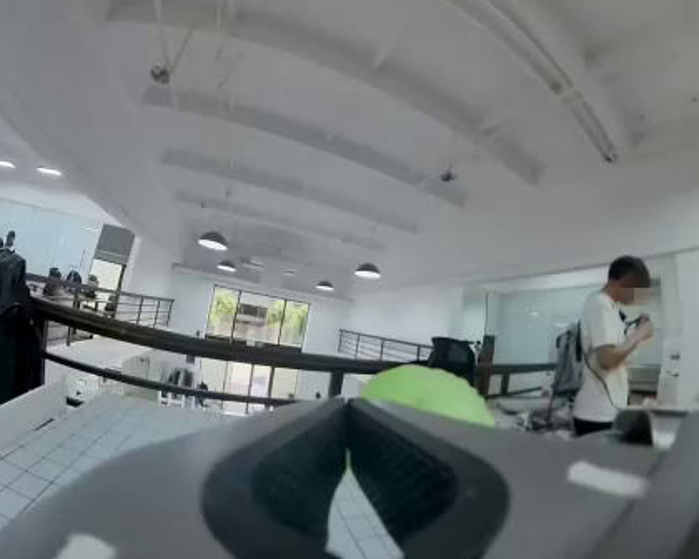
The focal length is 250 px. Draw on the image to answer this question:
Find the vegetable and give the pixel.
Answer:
(428, 390)

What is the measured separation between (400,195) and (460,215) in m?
1.24

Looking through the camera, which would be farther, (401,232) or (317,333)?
(317,333)

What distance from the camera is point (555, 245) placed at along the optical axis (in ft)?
9.52

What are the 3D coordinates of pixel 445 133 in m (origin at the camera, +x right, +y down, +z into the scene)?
(1.174, -1.764, 2.709)

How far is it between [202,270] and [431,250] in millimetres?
5382

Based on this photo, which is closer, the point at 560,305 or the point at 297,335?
the point at 560,305

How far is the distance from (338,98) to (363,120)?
1.355ft

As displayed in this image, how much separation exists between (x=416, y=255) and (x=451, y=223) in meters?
1.09

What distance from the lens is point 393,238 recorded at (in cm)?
536.1

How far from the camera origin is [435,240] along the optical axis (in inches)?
192.89

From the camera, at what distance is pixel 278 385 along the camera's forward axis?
637.7cm

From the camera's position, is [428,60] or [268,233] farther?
[268,233]

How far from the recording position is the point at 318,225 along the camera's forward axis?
5146 mm

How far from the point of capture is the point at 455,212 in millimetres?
4224

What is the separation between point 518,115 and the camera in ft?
7.16

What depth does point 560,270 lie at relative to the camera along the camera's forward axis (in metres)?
2.69

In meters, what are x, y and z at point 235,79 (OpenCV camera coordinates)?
(-1.249, -2.238, 2.191)
